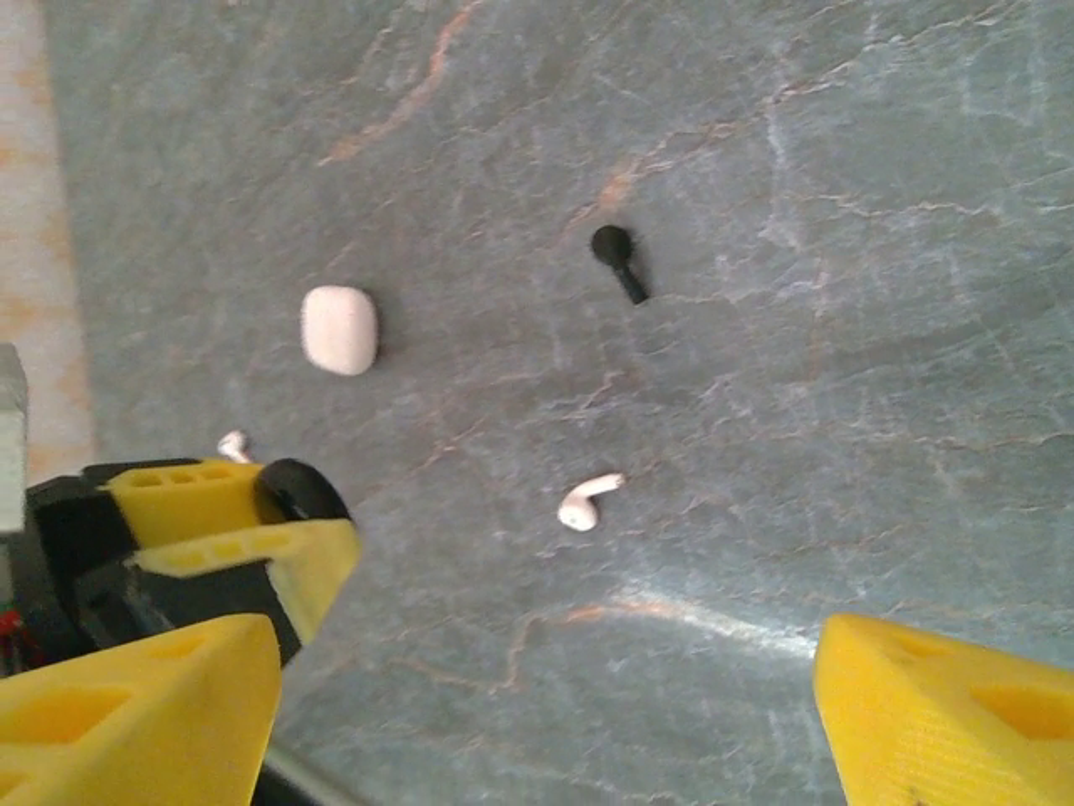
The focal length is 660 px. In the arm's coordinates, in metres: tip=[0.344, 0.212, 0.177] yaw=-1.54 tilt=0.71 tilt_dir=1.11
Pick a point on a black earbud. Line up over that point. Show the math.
Black earbud: at (618, 261)
Where the gripper would land: (834, 447)
Offset right in the picture ≈ -0.078 m
Offset up in the picture ≈ 0.063 m
Picture right, in the arm's axes = (cos(yaw), sin(yaw)) = (cos(-1.54), sin(-1.54)) = (0.031, -1.000)
Picture up, in the arm's axes = (-sin(yaw), cos(yaw)) = (1.000, 0.031)
Move = offset right × picture right + offset up × picture up = -0.078 × (0.031, -1.000) + 0.063 × (1.000, 0.031) = (0.061, 0.080) m
Target = tip + move = (0.344, 0.212) + (0.061, 0.080) = (0.405, 0.292) m
Distance to move = √(0.061² + 0.080²) = 0.101 m
Already lined up (within 0.02 m)? 0.101 ≥ 0.02, so no
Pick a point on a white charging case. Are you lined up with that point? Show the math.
White charging case: at (341, 328)
Where the gripper would land: (834, 447)
Offset right in the picture ≈ -0.229 m
Offset up in the picture ≈ 0.036 m
Picture right, in the arm's axes = (cos(yaw), sin(yaw)) = (cos(-1.54), sin(-1.54)) = (0.031, -1.000)
Picture up, in the arm's axes = (-sin(yaw), cos(yaw)) = (1.000, 0.031)
Move = offset right × picture right + offset up × picture up = -0.229 × (0.031, -1.000) + 0.036 × (1.000, 0.031) = (0.029, 0.230) m
Target = tip + move = (0.344, 0.212) + (0.029, 0.230) = (0.373, 0.442) m
Distance to move = √(0.029² + 0.230²) = 0.232 m
Lined up (within 0.02 m)? 0.232 ≥ 0.02, so no
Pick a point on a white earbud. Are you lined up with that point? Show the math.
White earbud: at (578, 511)
Where the gripper would land: (834, 447)
Offset right in the picture ≈ -0.096 m
Offset up in the picture ≈ -0.038 m
Picture right, in the arm's axes = (cos(yaw), sin(yaw)) = (cos(-1.54), sin(-1.54)) = (0.031, -1.000)
Picture up, in the arm's axes = (-sin(yaw), cos(yaw)) = (1.000, 0.031)
Move = offset right × picture right + offset up × picture up = -0.096 × (0.031, -1.000) + (-0.038) × (1.000, 0.031) = (-0.041, 0.095) m
Target = tip + move = (0.344, 0.212) + (-0.041, 0.095) = (0.303, 0.307) m
Distance to move = √((-0.041)² + 0.095²) = 0.103 m
Lined up (within 0.02 m)? 0.103 ≥ 0.02, so no
